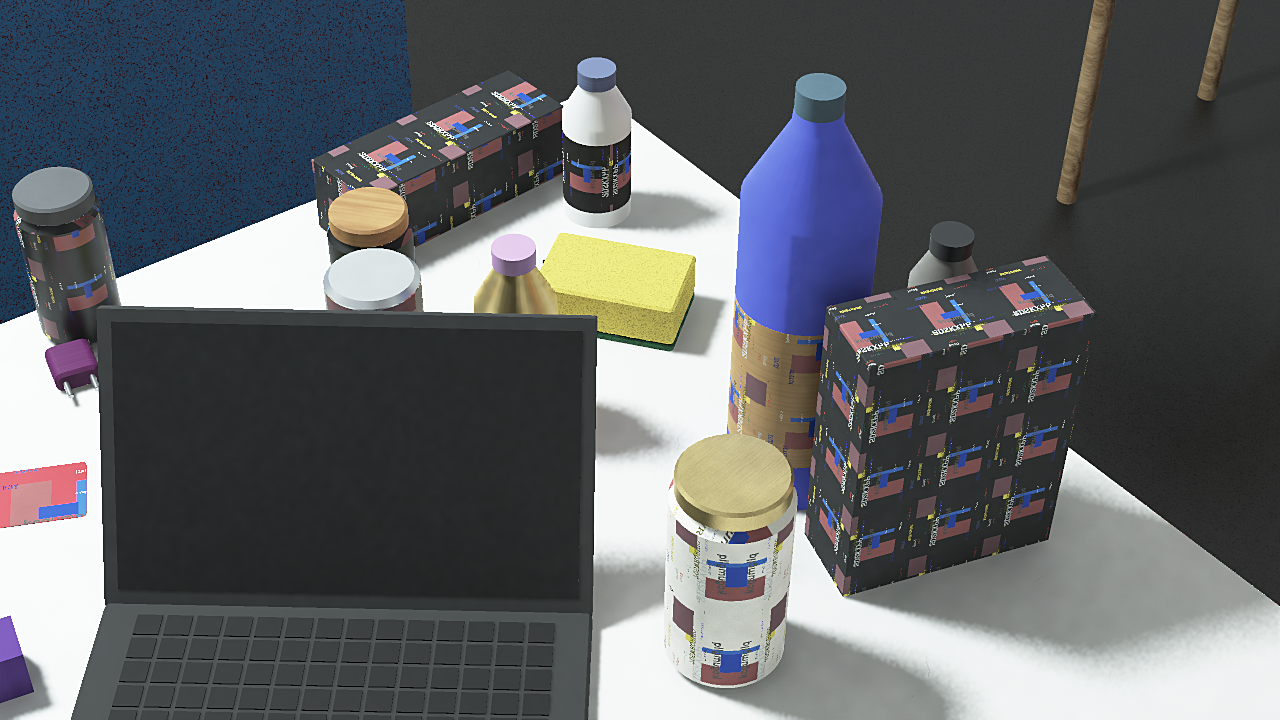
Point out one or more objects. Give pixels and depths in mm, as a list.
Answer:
- box [944, 421]: 1171 mm
- bottle [798, 268]: 1171 mm

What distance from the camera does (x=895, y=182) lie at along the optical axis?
277.5 cm

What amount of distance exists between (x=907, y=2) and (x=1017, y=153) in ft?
1.47

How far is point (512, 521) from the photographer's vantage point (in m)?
1.21

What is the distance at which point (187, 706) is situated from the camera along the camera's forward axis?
1.16 meters

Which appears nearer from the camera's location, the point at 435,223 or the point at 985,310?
the point at 985,310

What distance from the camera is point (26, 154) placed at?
1.79 metres

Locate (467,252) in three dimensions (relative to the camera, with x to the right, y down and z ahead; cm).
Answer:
(-13.7, -8.5, 151.9)

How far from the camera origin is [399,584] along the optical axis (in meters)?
1.21

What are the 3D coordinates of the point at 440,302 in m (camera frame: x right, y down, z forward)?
(-0.153, -0.044, 1.471)

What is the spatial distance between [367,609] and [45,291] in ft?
1.22

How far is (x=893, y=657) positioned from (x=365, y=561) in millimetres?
338

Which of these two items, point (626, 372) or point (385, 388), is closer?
point (385, 388)

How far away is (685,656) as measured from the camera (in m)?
1.18

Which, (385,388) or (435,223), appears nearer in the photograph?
(385,388)

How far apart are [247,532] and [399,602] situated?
105mm

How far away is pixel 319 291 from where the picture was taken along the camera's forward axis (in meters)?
1.48

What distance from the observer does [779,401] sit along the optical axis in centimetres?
124.4
